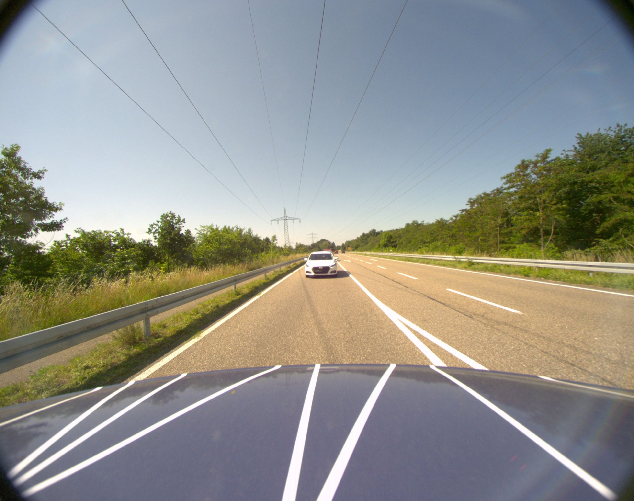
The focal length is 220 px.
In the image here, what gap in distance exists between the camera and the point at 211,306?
6.80 metres

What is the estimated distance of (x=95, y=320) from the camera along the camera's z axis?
5.92 m

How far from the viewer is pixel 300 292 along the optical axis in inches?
356

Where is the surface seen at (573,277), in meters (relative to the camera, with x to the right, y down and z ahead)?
(9.33, 0.91, 8.13)

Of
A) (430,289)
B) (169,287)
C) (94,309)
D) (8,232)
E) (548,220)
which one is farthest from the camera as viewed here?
(548,220)

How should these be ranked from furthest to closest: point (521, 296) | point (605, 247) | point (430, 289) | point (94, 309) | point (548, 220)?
1. point (548, 220)
2. point (605, 247)
3. point (430, 289)
4. point (521, 296)
5. point (94, 309)

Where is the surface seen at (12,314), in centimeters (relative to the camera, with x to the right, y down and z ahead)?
(-704, 142, 512)

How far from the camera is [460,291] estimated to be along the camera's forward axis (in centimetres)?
799

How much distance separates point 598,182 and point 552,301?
2108 cm

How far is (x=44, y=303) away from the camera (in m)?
5.74

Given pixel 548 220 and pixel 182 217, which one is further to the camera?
pixel 548 220

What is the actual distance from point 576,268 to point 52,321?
15.9m

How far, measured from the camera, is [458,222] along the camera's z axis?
32.2 metres

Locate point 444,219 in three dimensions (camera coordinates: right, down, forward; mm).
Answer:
(19000, -4983, 33416)

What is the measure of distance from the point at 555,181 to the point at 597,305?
1667 centimetres

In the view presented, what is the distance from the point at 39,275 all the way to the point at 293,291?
50.3 feet

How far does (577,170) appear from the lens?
753 inches

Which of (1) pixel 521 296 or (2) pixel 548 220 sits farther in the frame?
(2) pixel 548 220

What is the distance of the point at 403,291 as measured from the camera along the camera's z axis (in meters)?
8.45

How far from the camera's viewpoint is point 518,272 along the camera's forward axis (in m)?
10.3

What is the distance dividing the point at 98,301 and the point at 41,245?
1110 centimetres

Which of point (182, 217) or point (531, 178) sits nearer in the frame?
point (182, 217)

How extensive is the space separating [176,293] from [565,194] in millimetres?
28628
